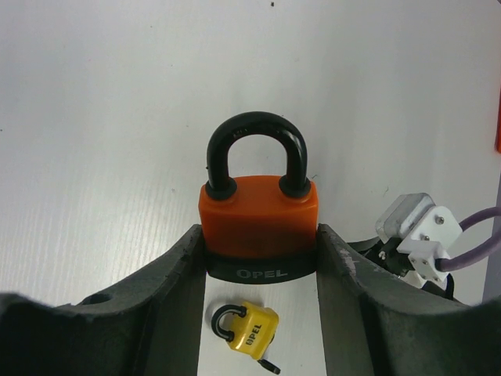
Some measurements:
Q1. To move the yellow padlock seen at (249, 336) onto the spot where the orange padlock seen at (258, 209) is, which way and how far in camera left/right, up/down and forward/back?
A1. Right: 15 mm, up: 135 mm and back: 208 mm

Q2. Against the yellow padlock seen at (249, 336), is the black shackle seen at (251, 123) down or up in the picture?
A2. Up

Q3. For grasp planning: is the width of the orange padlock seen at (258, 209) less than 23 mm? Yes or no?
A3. No

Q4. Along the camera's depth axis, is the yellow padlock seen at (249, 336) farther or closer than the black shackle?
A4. Farther

